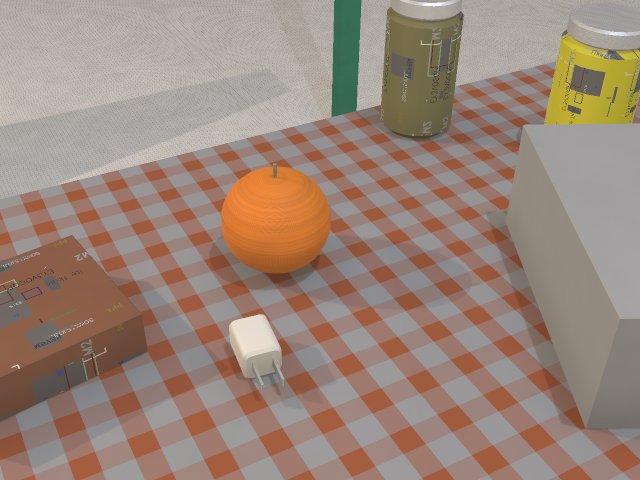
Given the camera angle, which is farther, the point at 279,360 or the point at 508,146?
the point at 508,146

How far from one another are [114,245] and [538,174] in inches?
12.11

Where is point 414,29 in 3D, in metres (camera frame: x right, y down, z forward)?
(0.078, -0.173, 0.672)

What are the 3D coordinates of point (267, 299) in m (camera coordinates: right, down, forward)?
(-0.036, 0.041, 0.559)

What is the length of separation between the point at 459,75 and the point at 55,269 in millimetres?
2042

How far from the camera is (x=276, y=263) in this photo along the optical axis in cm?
54.9

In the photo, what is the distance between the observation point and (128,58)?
97.83 inches

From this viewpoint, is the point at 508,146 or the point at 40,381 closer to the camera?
the point at 40,381

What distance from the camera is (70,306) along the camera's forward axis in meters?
0.501

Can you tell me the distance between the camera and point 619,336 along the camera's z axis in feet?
1.402

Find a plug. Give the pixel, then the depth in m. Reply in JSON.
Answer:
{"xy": [256, 348], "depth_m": 0.489}

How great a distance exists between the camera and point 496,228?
629 mm

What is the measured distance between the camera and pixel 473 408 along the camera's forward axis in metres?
0.483

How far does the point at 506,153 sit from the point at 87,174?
143.5 cm

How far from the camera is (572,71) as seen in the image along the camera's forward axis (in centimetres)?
64.3

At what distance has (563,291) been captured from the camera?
1.656 feet

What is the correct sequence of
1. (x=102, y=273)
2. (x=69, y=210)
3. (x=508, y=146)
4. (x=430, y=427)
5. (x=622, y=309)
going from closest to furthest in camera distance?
(x=622, y=309)
(x=430, y=427)
(x=102, y=273)
(x=69, y=210)
(x=508, y=146)

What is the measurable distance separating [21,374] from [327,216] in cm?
21.9
